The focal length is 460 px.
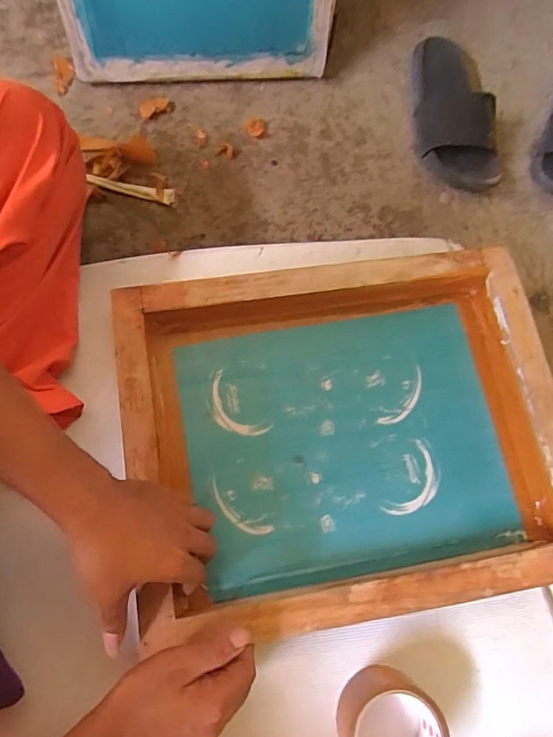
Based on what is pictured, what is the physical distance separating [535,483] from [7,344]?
0.561 m

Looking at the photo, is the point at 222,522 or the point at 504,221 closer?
the point at 222,522

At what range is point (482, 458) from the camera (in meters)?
0.517

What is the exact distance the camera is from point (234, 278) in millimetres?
517

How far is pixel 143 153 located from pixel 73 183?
19.7 centimetres

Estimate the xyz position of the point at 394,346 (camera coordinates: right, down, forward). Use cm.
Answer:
(13.9, -2.5, 54.8)

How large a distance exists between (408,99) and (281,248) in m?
0.360

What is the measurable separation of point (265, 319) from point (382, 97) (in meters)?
0.438

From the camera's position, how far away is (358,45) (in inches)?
29.56

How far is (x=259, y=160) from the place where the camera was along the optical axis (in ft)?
2.236

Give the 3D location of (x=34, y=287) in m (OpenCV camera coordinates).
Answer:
(-0.244, -0.081, 0.457)

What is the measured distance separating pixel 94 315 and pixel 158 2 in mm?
443

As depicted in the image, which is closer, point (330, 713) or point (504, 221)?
point (330, 713)

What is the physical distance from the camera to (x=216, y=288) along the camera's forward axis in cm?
50.8

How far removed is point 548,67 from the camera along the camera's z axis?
0.753 metres

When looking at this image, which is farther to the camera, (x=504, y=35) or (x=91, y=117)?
(x=504, y=35)

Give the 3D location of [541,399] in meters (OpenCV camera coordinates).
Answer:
(0.286, 0.034, 0.504)

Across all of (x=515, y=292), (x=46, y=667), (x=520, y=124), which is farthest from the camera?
(x=520, y=124)

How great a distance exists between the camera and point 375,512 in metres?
0.498

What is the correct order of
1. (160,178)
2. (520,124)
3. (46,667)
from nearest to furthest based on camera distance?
(46,667) → (160,178) → (520,124)

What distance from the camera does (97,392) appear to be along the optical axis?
0.502 m

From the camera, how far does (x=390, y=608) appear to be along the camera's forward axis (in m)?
0.438

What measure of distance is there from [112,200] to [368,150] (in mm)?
384
